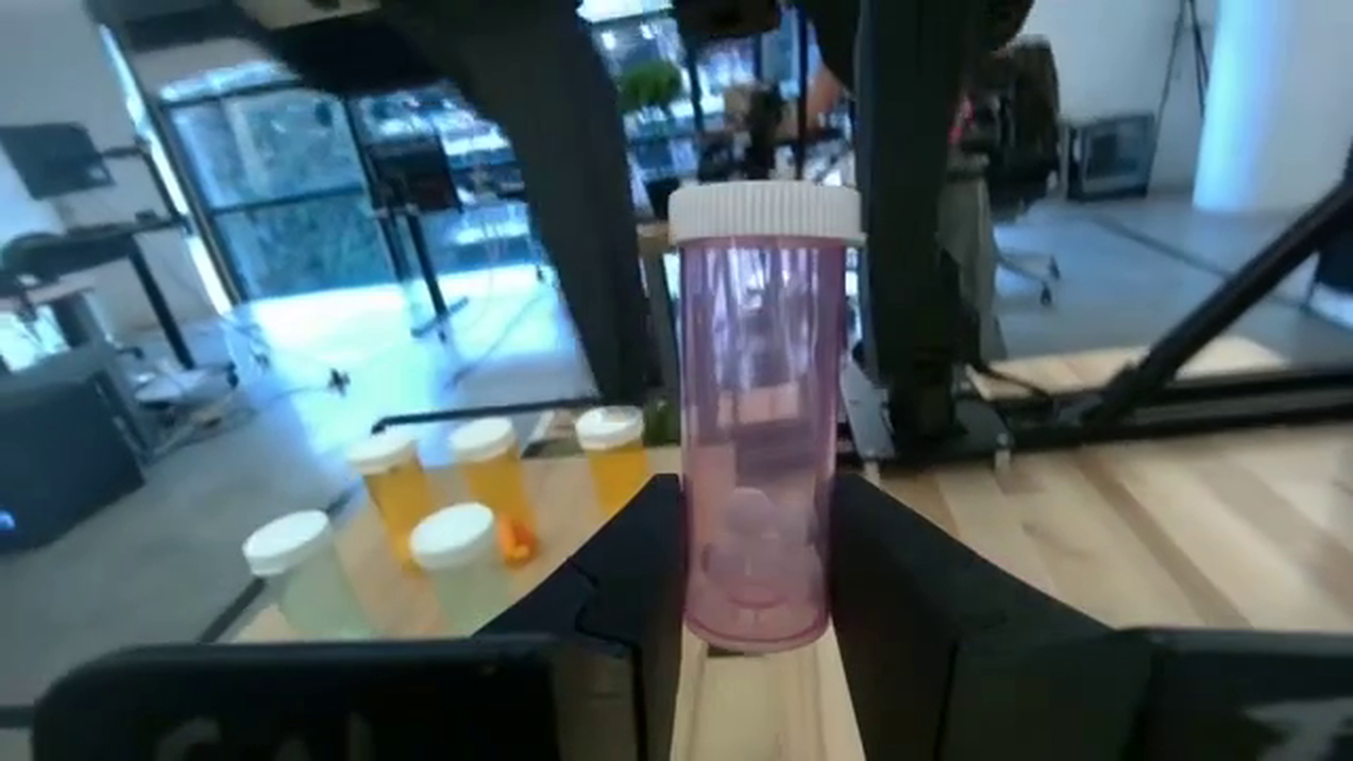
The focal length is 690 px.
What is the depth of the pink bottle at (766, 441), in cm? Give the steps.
Physical size ~ 6.1 cm
Endpoints: (766, 182), (766, 652)
Size in pixels = 652 - 182 = 470 px
Depth = focal length * physical size / size in pixels = 690 * 6.1 / 470 = 9.0 cm
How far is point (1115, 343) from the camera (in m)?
2.61
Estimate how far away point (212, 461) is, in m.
2.96
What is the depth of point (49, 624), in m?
2.04
